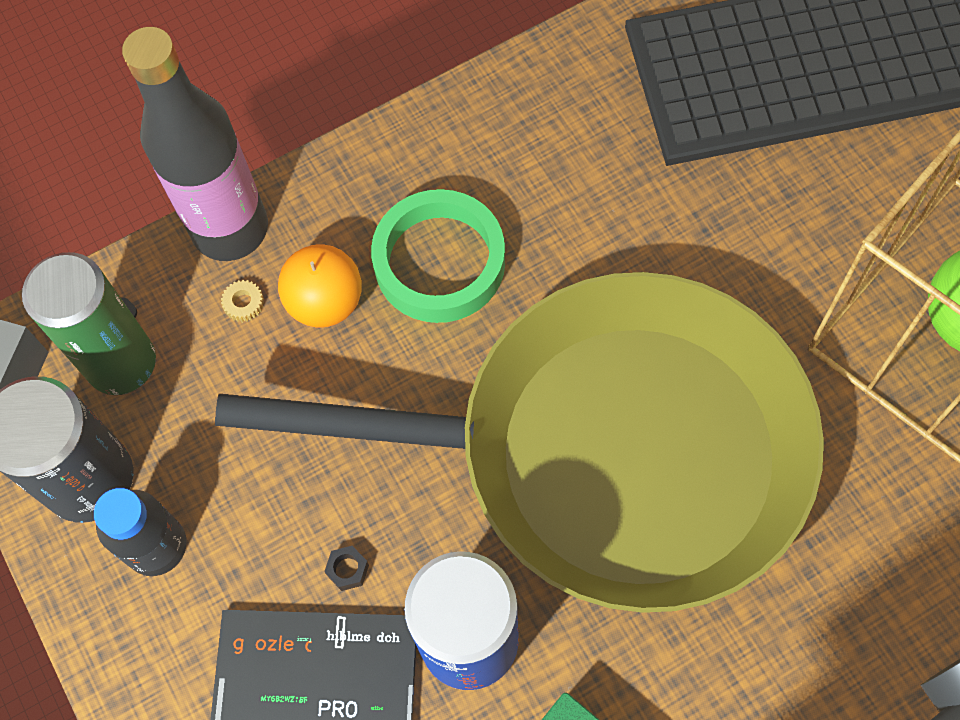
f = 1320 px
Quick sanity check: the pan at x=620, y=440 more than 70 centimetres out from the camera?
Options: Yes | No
Yes
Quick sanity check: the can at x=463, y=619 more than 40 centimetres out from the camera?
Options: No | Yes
Yes
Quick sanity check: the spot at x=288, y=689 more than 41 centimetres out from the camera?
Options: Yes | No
Yes
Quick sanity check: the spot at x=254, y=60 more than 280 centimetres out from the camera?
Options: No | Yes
No
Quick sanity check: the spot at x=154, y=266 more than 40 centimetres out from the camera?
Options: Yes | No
Yes
